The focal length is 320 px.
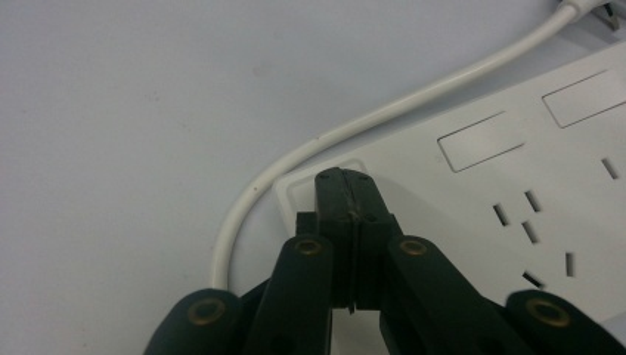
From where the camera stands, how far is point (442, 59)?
0.152 m

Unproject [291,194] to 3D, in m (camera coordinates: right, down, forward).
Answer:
(-0.007, 0.006, 0.113)

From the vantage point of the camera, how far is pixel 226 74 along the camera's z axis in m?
0.154

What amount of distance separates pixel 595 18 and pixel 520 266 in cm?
13.3

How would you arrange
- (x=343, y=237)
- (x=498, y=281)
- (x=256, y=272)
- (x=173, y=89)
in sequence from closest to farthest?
(x=343, y=237), (x=498, y=281), (x=256, y=272), (x=173, y=89)

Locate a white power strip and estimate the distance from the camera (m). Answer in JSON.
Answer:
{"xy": [473, 193], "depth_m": 0.113}

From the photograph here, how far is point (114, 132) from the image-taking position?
14.9 cm

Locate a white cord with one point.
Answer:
(322, 144)

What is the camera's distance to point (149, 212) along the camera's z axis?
140 mm

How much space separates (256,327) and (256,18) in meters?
0.152

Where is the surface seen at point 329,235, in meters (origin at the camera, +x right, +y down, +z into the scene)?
(0.004, 0.014, 0.075)

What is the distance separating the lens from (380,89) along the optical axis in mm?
150

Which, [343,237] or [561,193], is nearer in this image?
[343,237]

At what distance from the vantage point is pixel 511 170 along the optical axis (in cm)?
11.4

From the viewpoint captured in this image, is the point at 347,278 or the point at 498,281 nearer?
the point at 347,278

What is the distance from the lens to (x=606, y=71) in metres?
0.121

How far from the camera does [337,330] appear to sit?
95 millimetres

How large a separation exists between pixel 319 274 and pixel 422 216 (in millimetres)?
61

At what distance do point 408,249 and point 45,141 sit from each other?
170mm
